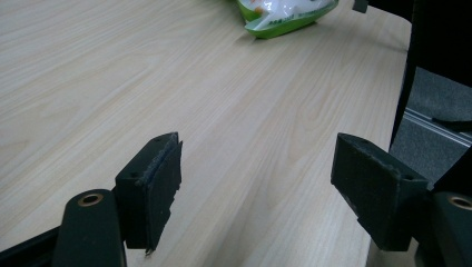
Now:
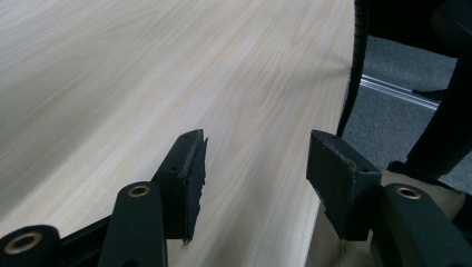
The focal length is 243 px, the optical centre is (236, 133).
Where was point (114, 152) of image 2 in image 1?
hidden
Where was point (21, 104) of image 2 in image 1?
[93, 92]
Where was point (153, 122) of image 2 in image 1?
[215, 124]
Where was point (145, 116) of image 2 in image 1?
[207, 117]
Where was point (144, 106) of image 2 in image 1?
[205, 107]
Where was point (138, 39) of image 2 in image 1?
[197, 42]
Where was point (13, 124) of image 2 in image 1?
[87, 110]
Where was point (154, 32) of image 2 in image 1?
[212, 37]
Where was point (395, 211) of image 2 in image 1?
on the gripper
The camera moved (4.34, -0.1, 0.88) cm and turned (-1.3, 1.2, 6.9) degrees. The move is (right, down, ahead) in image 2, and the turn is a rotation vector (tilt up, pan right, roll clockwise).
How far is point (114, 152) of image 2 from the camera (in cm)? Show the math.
Same point in image 1: hidden, so can't triangulate
Depth by eye ≈ 17.5 cm
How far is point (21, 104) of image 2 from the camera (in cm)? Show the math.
Same point in image 1: (93, 92)
Lens distortion: small
With the camera's turn undone = (93, 92) rotated by (1.3, -1.2, -6.9) degrees = (81, 104)
Disparity in x = 81 - 21 = 60 px
Pixels from centre = 81 - 236 = -155 px
Depth = (focal length · move right - pixels from centre · move ahead) / disparity = (243 · 4.34 - (-155) · 0.88) / 60 = (1054.62 - (-136.4)) / 60 = 1191.02 / 60 = 19.9 cm
